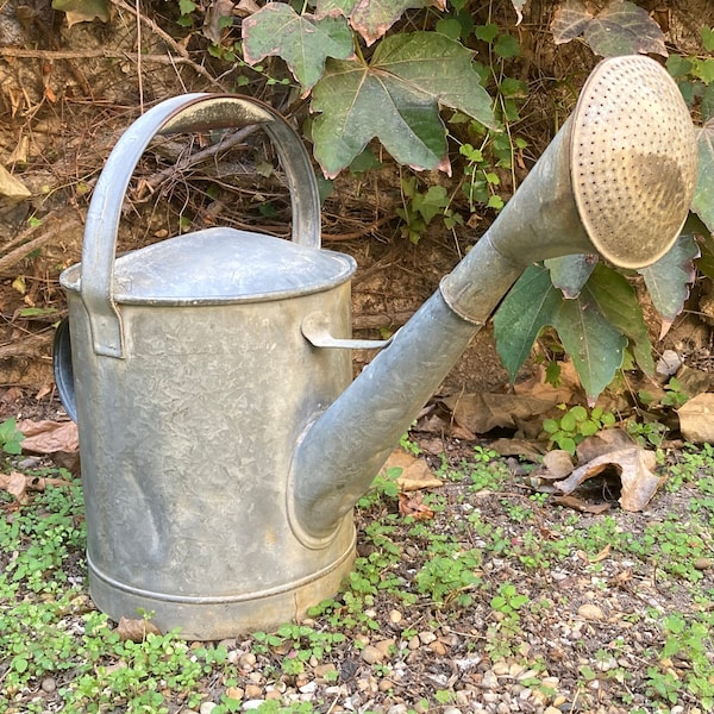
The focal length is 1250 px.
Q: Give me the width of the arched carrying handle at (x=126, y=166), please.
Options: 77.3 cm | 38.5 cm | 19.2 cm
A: 19.2 cm
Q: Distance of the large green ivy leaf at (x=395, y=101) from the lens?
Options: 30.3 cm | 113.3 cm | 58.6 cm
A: 113.3 cm
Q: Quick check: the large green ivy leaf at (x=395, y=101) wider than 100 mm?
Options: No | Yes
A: Yes
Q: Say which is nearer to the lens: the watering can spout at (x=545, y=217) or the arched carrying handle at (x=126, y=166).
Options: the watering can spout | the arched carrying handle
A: the watering can spout
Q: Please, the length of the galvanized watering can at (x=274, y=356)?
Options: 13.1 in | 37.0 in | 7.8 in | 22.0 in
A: 22.0 in
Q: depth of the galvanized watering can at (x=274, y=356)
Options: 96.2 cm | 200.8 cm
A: 96.2 cm
